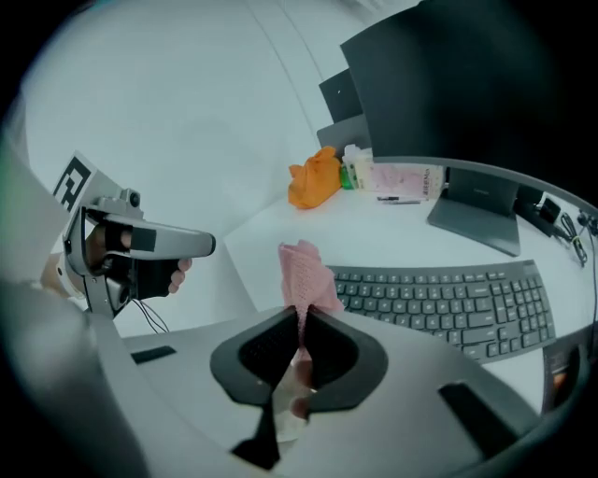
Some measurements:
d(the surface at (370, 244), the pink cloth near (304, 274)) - 228 mm
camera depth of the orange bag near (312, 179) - 477 mm
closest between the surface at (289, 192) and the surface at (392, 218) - The surface at (392, 218)
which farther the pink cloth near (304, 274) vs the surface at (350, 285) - The surface at (350, 285)
